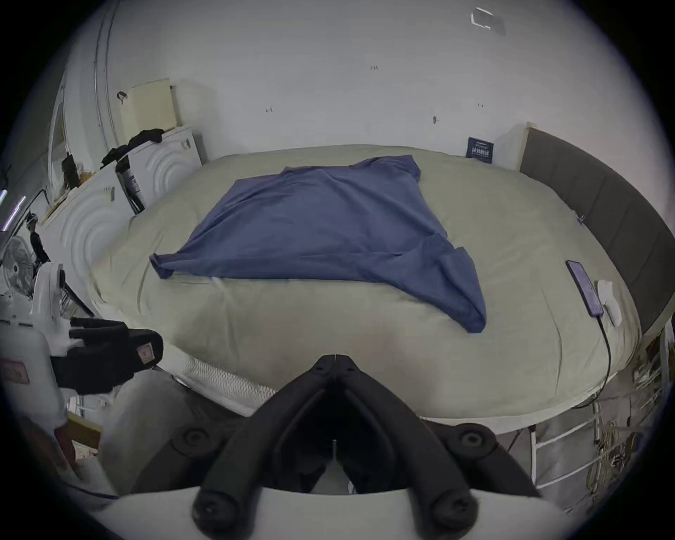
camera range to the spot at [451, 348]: 20.3 cm
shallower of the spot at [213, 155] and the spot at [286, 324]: the spot at [286, 324]
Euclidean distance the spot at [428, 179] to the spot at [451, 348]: 52.0 cm
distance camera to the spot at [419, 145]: 93.9 cm
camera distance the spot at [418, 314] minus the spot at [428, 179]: -29.8 cm
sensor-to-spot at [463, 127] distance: 78.5 cm
